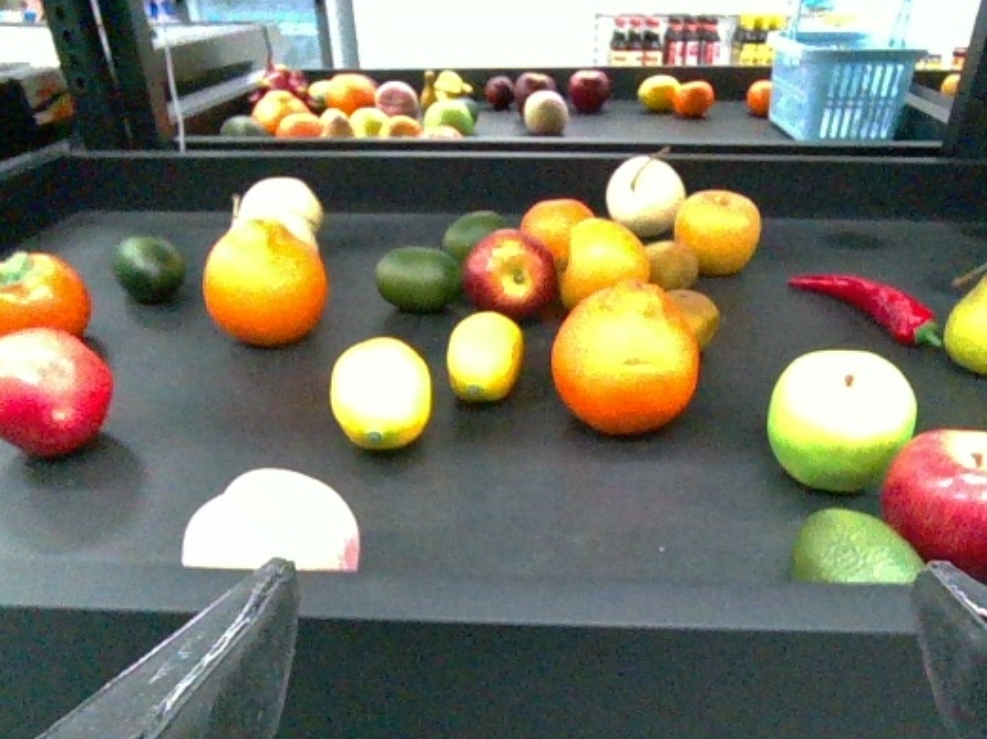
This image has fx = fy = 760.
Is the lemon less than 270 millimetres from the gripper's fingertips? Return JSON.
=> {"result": false}
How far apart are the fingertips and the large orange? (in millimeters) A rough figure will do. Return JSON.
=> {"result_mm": 387}
